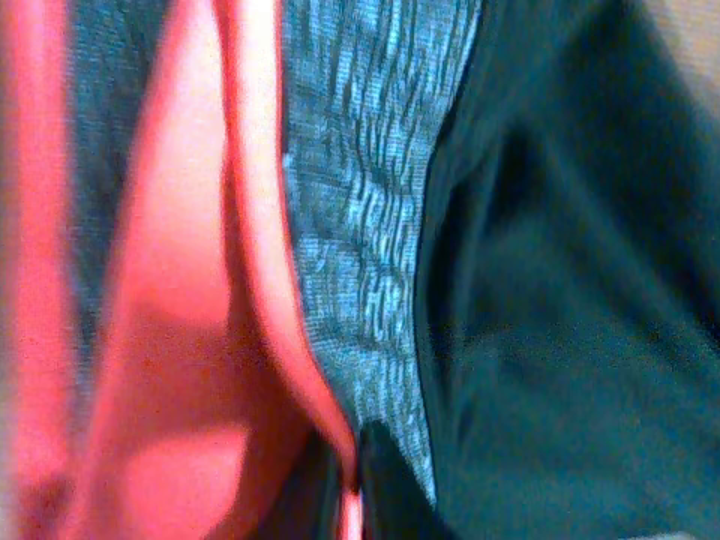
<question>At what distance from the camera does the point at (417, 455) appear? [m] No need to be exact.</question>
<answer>0.13 m, roughly.</answer>
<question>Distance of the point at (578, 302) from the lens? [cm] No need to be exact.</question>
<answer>About 15 cm.</answer>
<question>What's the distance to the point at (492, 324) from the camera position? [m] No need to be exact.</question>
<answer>That's 0.14 m.</answer>
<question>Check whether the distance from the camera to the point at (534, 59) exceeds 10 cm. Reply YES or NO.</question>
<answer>YES</answer>
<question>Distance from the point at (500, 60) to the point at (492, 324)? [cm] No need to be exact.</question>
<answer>They're about 8 cm apart.</answer>
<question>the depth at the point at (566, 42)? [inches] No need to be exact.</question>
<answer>Somewhere near 6 in.</answer>
